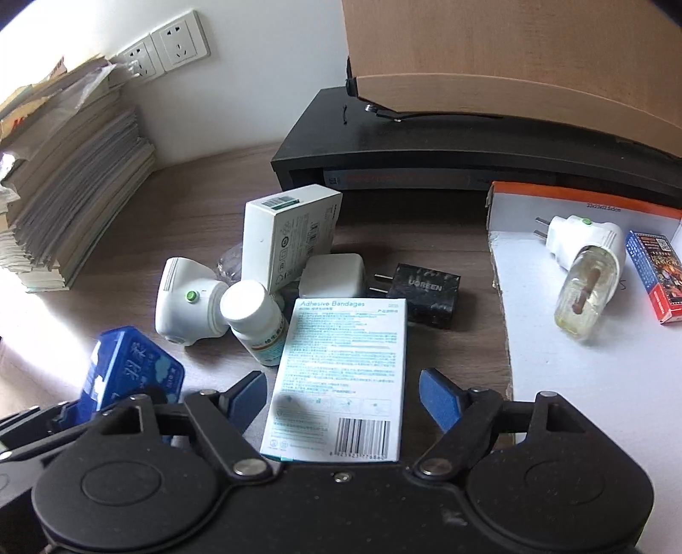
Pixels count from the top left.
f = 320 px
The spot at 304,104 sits 0.38 m from the camera.
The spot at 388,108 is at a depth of 0.23 m.
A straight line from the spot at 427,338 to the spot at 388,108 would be 0.19 m long.
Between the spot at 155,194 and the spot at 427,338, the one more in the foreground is the spot at 427,338.
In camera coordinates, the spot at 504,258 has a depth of 0.22 m.
